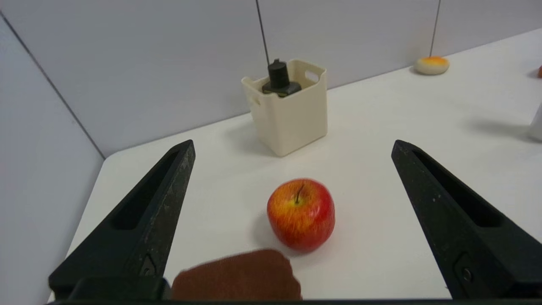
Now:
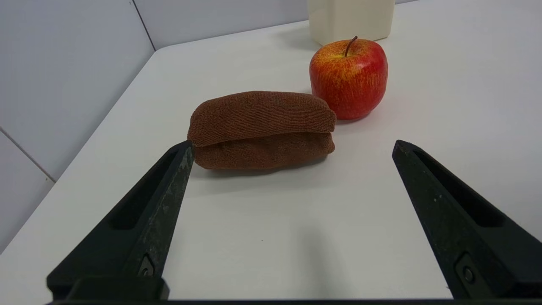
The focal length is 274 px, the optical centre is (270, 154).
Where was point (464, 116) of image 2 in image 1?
[402, 234]
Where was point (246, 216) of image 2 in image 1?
out of view
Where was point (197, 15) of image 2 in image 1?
[144, 121]
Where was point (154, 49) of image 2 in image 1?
[103, 157]
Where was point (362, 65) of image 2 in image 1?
[313, 216]
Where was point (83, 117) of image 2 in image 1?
[36, 278]
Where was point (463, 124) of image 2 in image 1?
[402, 244]
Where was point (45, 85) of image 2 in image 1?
out of view
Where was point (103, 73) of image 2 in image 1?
[53, 215]
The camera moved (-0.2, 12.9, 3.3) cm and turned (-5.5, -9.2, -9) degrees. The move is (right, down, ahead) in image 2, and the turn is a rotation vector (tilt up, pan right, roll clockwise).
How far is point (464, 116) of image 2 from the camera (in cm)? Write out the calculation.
Same point in image 1: (402, 234)
Lens distortion: small
Without the rotation = (402, 234) rotated by (5.5, 9.2, 9) degrees = (443, 236)
Parallax in y = 236 - 116 = 120 px
Pixels from centre = 236 - 154 = 82 px
Depth = (focal length × move down - pixels from centre × move ahead) / parallax = (274 × 12.9 - 82 × 3.3) / 120 = (3534.6 - 270.6) / 120 = 3264 / 120 = 27.2 cm
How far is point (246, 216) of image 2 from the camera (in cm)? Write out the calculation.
Same point in image 1: out of view, so can't triangulate
Estimated depth ≈ 22.4 cm
